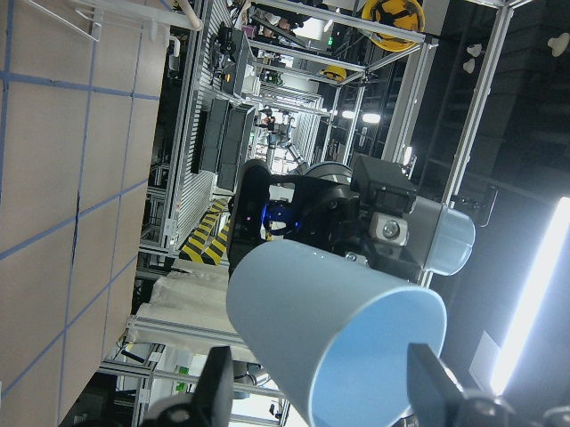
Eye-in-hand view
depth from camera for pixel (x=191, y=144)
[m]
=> around 1.958 meters
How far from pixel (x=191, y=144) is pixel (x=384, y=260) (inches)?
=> around 72.2 inches
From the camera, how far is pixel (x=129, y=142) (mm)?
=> around 1009 millimeters
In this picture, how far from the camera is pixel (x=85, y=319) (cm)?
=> around 94.4 centimeters
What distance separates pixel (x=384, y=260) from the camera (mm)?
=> around 233 millimeters
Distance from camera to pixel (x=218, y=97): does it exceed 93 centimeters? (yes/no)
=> yes
